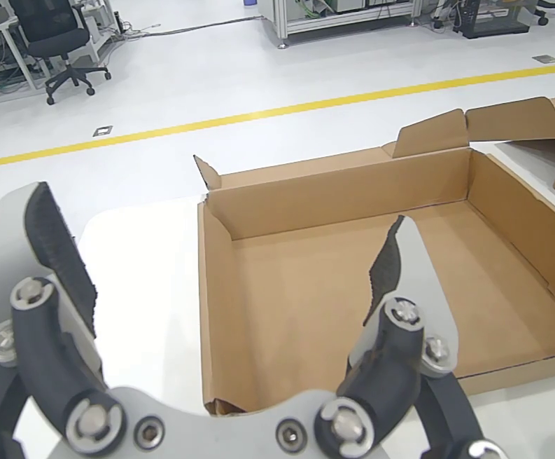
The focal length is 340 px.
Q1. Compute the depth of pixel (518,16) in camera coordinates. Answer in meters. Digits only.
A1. 2.745

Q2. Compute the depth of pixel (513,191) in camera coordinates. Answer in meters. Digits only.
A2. 0.366

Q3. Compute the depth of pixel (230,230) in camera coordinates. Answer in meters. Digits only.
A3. 0.404

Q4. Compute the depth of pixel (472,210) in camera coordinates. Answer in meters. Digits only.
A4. 0.424

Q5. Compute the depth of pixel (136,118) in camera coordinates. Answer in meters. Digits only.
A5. 2.196

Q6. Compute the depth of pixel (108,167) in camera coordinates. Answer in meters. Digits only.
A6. 1.812

